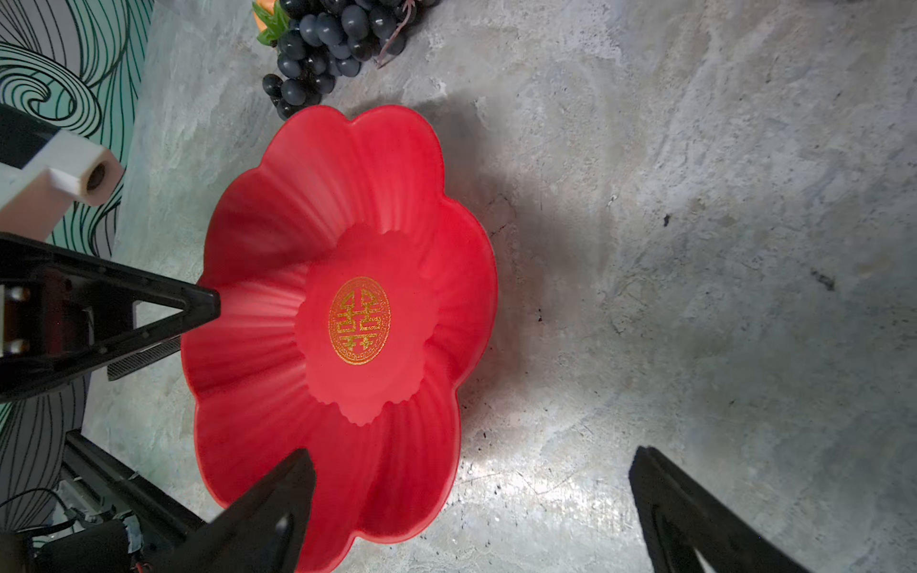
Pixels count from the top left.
> Could you work out the full three-part move from my fingertips to the dark round fruit at (272,80) in m? No need to be exact. Use a full sentence.
In the end effector's own frame, reaching the dark round fruit at (272,80) takes a move of 0.17 meters left, 0.11 meters up and 0.27 meters forward.
